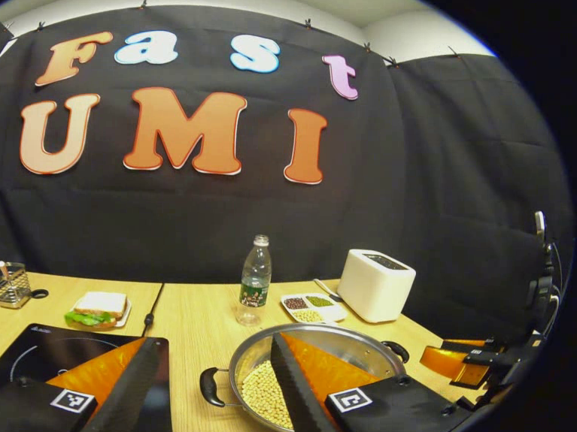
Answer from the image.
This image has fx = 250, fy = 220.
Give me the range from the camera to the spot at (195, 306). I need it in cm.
Around 56.5 centimetres.
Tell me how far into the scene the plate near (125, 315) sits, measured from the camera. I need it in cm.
Around 41.3 centimetres.
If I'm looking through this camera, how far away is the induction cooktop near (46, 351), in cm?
Around 16.4 centimetres.
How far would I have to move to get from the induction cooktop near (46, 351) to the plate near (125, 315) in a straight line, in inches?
Around 9.8 inches.
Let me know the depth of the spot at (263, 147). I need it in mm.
Around 782 millimetres.
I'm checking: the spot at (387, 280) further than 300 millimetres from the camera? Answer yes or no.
Yes.
